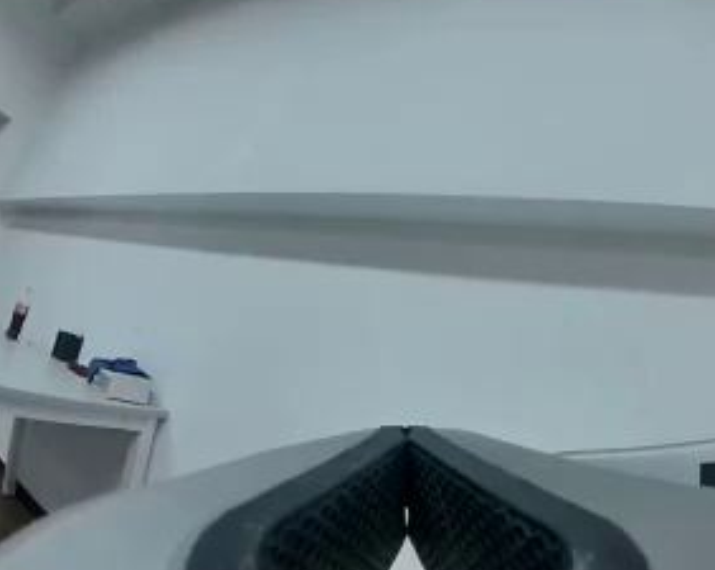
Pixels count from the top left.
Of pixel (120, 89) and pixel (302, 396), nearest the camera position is pixel (302, 396).
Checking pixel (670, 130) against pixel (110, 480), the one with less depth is pixel (670, 130).
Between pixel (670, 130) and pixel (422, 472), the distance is 43.9 inches.
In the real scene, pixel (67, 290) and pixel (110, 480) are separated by 39.8 inches, point to point.
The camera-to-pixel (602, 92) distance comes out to 33.8 inches.
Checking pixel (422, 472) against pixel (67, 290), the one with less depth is pixel (422, 472).
